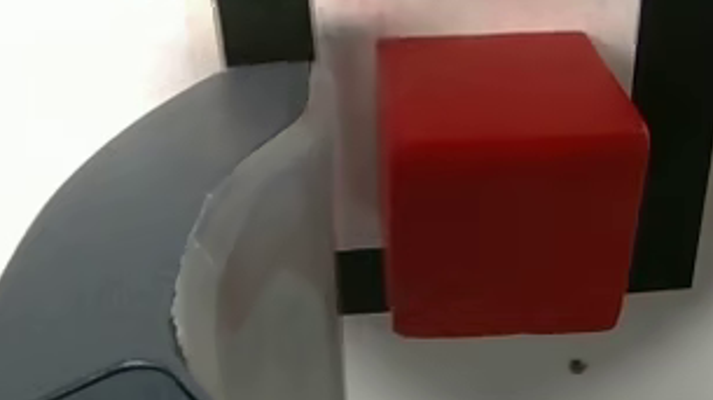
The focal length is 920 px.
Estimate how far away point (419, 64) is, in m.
0.164
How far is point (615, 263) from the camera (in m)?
0.148
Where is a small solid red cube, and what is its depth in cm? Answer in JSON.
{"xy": [508, 134], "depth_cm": 14.0}
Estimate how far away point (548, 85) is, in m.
0.153
